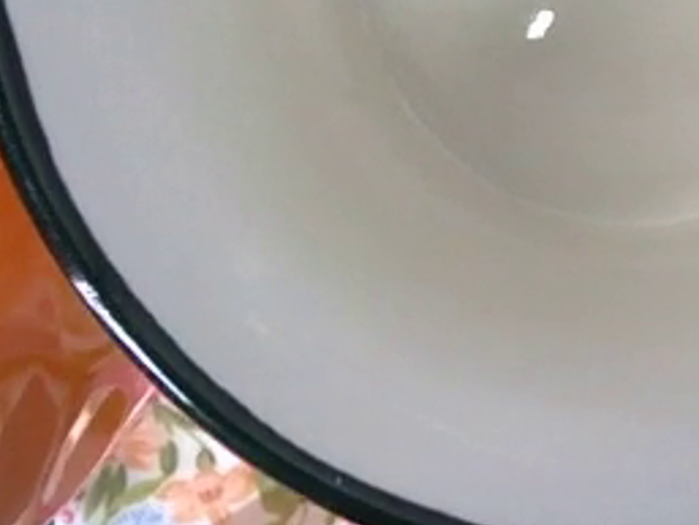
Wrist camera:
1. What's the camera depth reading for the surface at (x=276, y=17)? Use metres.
0.099
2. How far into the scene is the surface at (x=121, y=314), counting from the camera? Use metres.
0.090
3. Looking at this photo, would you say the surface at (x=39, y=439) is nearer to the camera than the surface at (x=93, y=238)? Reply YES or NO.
NO
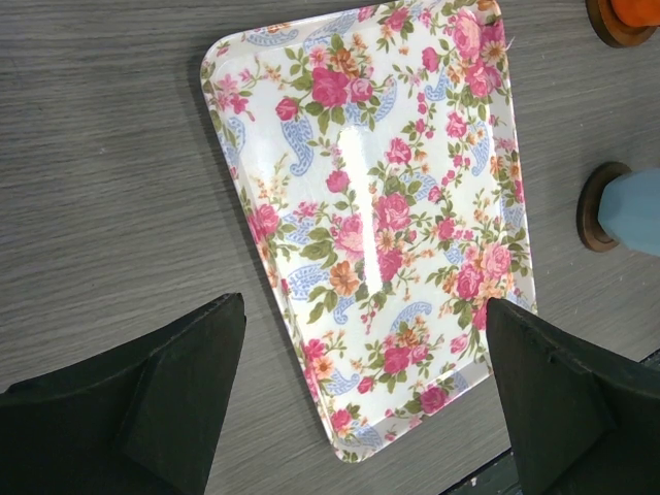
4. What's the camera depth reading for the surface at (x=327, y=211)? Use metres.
0.291
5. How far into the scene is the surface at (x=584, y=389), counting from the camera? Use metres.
0.077
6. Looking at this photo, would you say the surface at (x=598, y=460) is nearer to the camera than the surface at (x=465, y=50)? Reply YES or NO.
YES
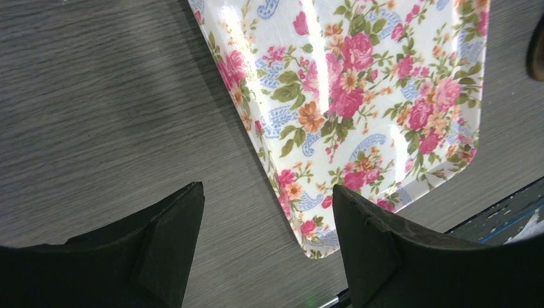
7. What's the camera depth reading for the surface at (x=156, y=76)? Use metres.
0.163
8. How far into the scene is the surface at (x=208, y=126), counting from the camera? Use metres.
0.188
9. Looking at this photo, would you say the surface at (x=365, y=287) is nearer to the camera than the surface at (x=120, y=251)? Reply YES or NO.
NO
